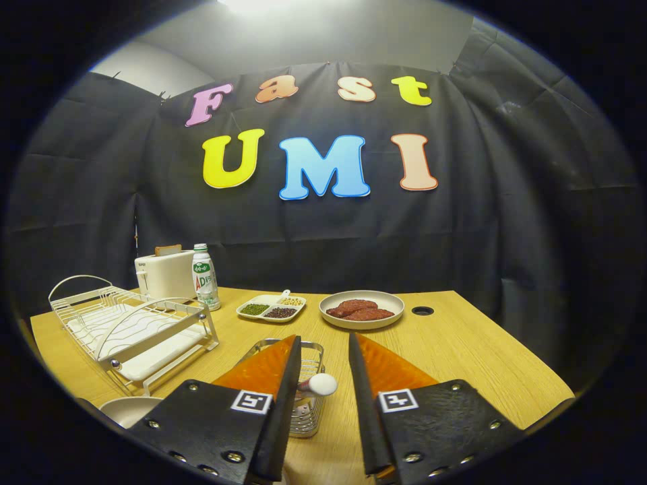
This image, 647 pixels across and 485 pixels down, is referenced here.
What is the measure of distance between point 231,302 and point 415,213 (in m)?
0.73

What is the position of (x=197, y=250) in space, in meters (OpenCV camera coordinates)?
(-0.319, 0.021, 0.493)

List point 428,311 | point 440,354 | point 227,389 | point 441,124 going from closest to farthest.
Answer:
1. point 227,389
2. point 440,354
3. point 428,311
4. point 441,124

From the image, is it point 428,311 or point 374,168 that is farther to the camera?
point 374,168

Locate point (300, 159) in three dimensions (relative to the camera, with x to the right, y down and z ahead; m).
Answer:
(-0.093, -0.375, 0.816)

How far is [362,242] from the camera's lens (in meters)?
0.81

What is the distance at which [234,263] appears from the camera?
2.739ft

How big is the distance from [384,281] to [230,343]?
61.4cm

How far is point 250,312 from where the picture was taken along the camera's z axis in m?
0.48

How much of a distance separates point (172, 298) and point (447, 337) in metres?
0.64

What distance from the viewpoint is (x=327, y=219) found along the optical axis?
2.677 feet

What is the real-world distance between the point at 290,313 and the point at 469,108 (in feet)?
4.06

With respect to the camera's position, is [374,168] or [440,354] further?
[374,168]

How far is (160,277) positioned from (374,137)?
934 millimetres

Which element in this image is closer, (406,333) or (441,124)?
(406,333)

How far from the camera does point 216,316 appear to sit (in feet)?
1.54

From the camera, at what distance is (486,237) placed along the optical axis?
0.71 metres

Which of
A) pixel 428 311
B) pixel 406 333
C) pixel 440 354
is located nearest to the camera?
pixel 440 354

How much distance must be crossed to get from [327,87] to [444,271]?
3.599 ft

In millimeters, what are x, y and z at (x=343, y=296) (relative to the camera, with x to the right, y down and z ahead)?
(53, 165, 578)

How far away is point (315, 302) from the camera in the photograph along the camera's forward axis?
58.6 centimetres

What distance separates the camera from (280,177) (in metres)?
0.82

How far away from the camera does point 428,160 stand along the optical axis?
2.569ft
